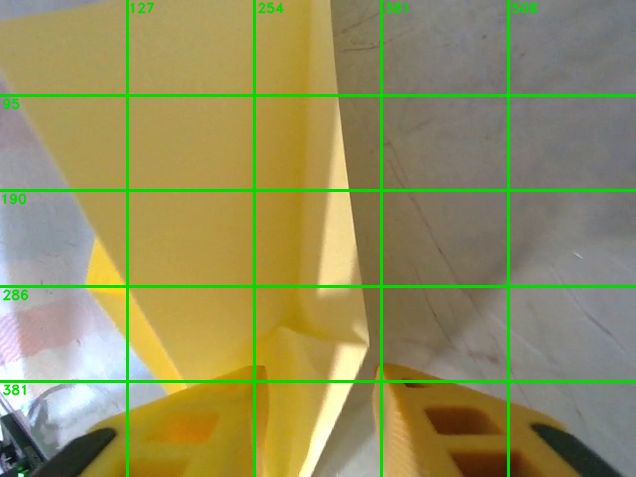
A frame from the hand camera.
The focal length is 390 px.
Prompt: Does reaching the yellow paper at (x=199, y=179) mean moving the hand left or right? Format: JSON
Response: {"value": "left"}

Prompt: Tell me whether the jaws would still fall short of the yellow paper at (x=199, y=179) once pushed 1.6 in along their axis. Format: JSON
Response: {"value": false}

